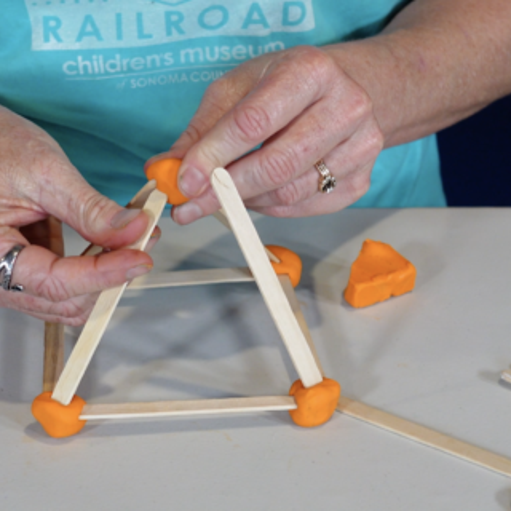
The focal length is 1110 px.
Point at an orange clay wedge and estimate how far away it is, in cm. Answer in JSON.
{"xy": [379, 275], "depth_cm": 57.1}
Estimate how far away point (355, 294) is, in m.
0.570
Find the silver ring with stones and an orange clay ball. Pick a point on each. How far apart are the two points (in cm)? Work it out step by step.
Silver ring with stones: pixel (5, 270), depth ~ 51.3 cm
Orange clay ball: pixel (58, 415), depth ~ 49.4 cm
Difference in the image plane ~ 7.0 cm
Depth difference = 51.3 - 49.4 = 1.9 cm
Total distance = sqrt(difference in the image plane**2 + depth difference**2) = sqrt(7.0**2 + 1.9**2) = 7.3 cm
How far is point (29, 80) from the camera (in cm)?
66.8
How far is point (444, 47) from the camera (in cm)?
62.3
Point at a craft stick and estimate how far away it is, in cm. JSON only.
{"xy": [265, 278], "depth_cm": 50.1}
